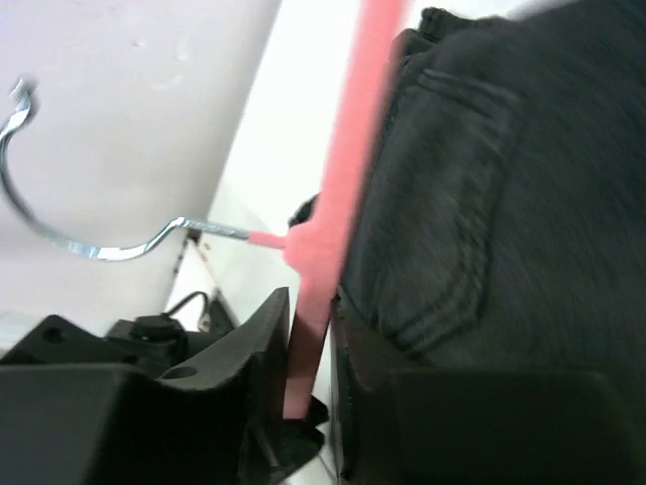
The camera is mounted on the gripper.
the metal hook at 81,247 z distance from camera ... 26 inches
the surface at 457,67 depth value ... 10 inches
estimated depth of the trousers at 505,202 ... 9 inches
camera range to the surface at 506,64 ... 9 inches
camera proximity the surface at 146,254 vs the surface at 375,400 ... the surface at 375,400
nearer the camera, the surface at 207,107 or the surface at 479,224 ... the surface at 479,224
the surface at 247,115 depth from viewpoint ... 25 inches
